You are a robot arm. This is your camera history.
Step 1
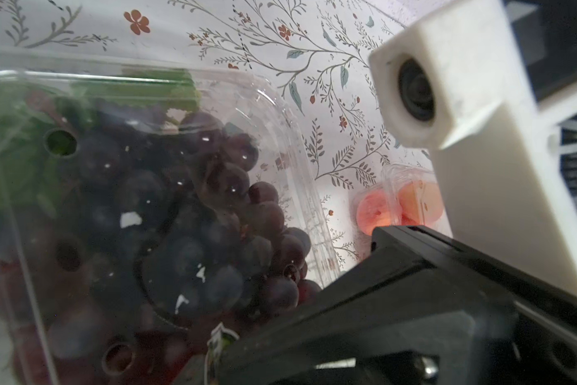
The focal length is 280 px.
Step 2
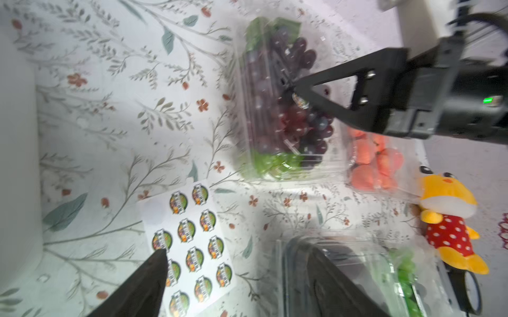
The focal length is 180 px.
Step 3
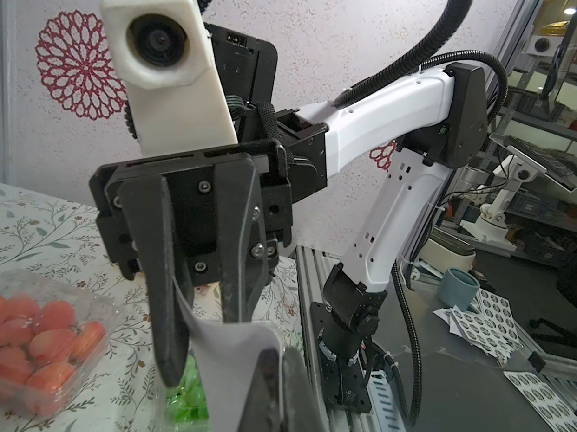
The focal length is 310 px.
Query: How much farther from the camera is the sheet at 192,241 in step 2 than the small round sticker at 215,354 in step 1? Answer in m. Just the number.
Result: 0.095
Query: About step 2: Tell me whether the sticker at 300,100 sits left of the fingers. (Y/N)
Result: N.
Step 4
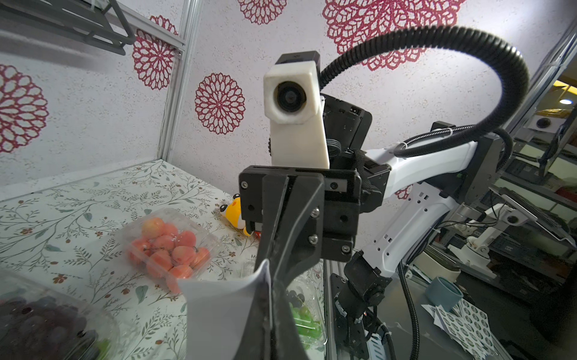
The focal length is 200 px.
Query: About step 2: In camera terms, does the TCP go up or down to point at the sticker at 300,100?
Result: up
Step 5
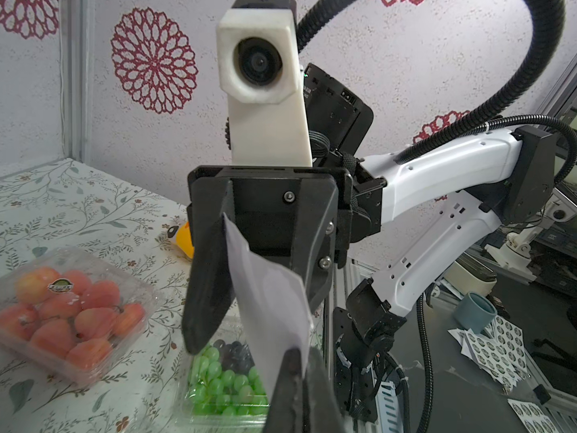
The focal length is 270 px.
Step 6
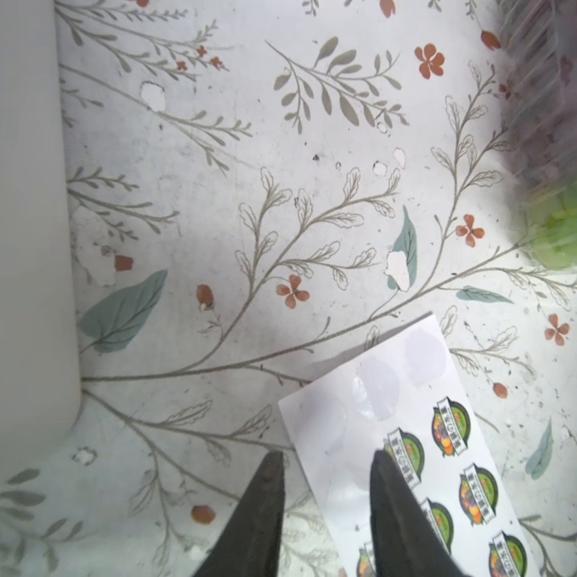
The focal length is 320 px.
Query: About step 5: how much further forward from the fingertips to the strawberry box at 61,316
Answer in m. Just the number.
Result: 0.169
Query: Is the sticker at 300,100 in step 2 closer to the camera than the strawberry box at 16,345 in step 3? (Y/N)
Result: Y.
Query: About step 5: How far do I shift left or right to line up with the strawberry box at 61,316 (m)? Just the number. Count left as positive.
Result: +0.291
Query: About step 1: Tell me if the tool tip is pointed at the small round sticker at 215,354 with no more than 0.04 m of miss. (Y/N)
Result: Y.
